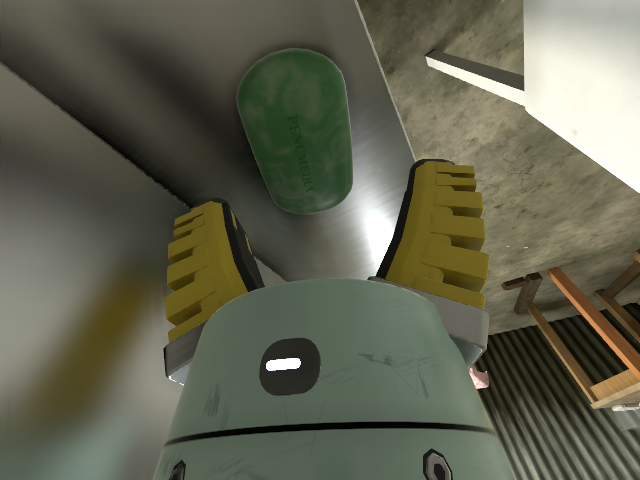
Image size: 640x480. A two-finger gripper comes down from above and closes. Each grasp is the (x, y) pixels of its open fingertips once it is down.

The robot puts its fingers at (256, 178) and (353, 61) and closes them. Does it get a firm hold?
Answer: Yes

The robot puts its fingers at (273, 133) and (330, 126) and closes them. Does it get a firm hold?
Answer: No

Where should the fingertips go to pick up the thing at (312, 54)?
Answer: [[242, 149], [368, 124]]

